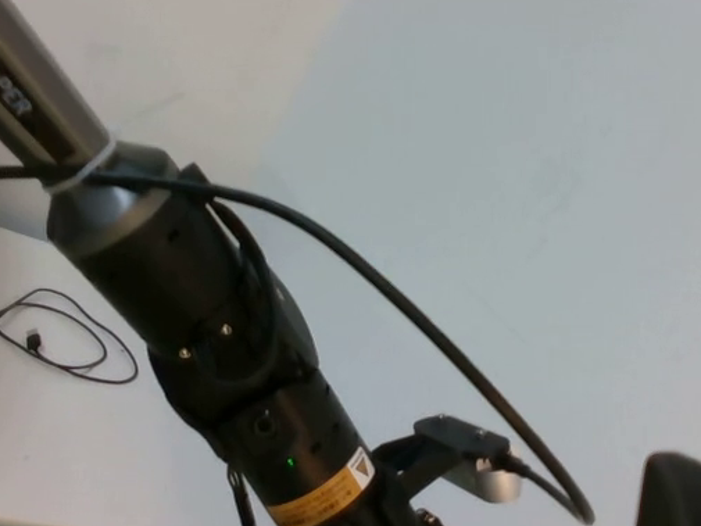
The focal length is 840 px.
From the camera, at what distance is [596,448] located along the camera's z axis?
0.767 metres

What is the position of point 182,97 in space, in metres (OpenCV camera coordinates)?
(-0.231, -0.227, 1.176)

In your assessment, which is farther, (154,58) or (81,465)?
(154,58)

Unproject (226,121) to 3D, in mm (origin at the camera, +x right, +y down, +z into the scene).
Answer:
(-173, -199, 1196)

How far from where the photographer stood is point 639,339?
750mm

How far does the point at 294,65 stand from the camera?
46.06 inches

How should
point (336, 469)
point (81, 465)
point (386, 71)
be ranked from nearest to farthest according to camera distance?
1. point (336, 469)
2. point (81, 465)
3. point (386, 71)

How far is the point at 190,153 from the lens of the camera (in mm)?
1211

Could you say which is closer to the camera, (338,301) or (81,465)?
(81,465)

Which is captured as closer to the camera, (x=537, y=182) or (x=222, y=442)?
(x=222, y=442)

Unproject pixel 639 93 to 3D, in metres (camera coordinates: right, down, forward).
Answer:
(0.265, -0.155, 0.777)

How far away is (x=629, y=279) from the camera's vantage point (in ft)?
2.504

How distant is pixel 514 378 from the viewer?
0.843 metres

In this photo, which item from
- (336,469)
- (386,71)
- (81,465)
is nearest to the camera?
(336,469)

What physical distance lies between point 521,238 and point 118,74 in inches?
24.03

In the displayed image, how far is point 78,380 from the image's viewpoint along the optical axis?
0.830 meters

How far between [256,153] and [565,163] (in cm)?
53.1

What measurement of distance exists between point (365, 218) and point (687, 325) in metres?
0.428

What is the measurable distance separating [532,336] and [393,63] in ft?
1.273

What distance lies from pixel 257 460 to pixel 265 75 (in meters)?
0.870

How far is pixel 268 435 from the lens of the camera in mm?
373

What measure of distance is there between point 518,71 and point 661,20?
157mm

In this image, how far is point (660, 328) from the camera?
0.737 metres
